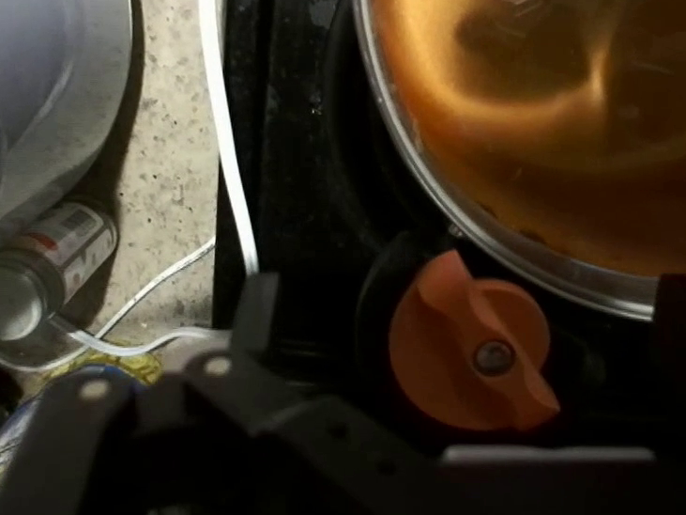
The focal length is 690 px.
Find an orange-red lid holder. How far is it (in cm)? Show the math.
Position in the image: (451, 351)
Endpoints: (395, 308), (557, 399)
Size in the image = sqrt((557 - 395)^2 + (399 - 308)^2) = 186 px
Actual size: about 6.0 cm
Distance = focal length * actual size / size in the image = 690 * 6.0 / 186 = 22.3 cm
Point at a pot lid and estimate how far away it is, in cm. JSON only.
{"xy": [620, 192], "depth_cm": 33.5}
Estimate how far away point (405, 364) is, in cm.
21.9
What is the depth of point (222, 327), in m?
0.395
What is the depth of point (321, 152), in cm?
36.5
